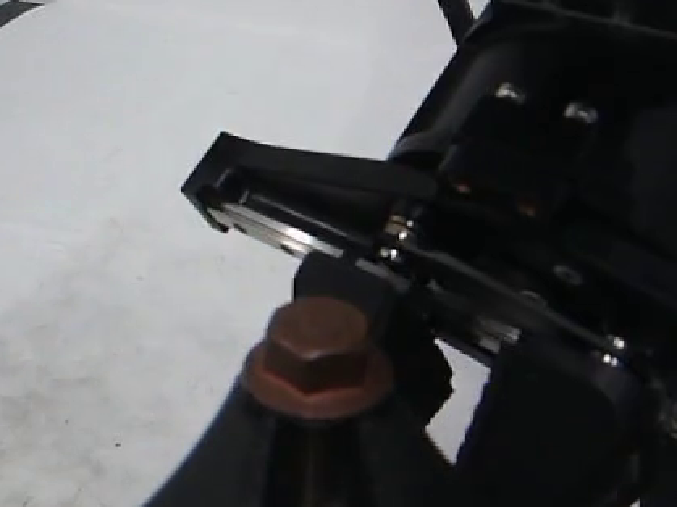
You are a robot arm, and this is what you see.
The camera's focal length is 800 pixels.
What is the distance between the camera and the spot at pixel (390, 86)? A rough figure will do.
66 centimetres
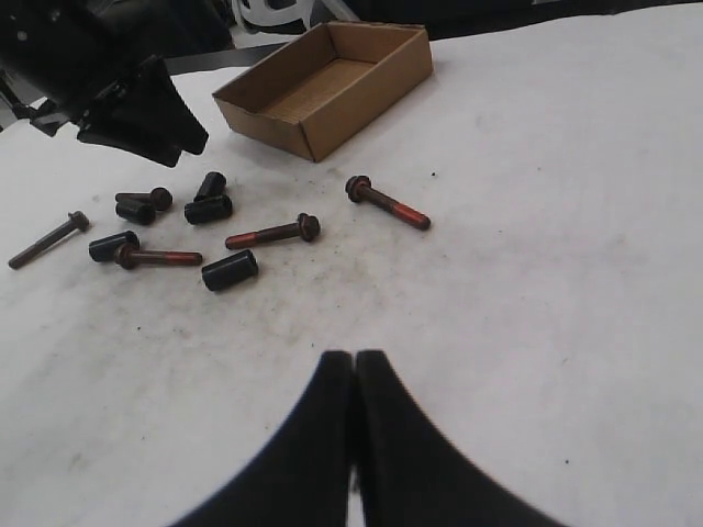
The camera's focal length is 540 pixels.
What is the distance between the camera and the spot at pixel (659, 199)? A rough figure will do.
31 centimetres
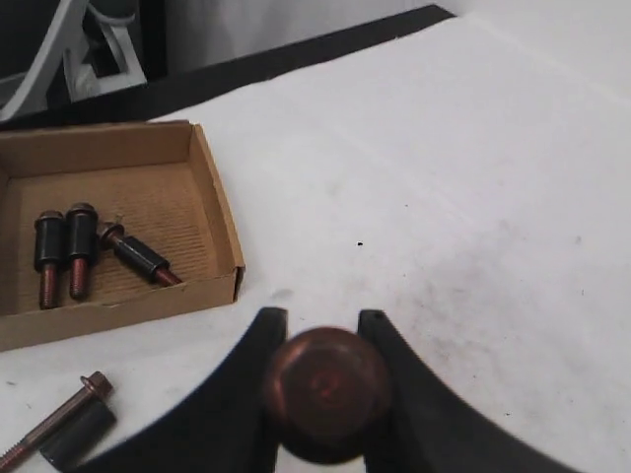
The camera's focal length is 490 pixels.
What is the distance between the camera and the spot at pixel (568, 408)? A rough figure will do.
32 centimetres
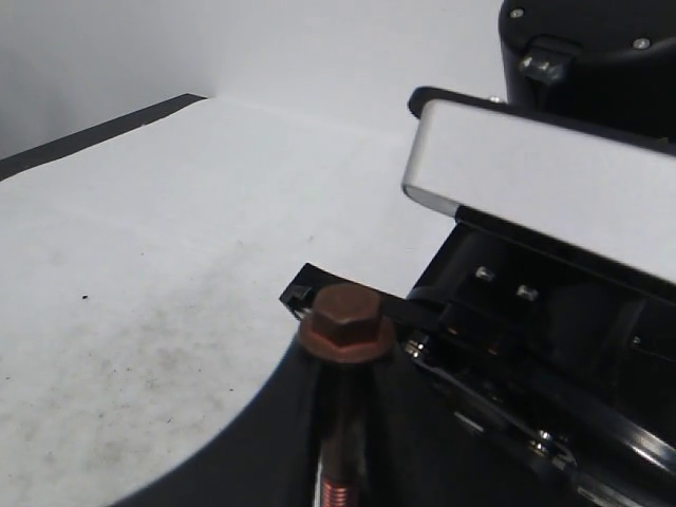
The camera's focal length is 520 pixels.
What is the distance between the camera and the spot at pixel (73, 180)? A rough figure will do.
59 centimetres
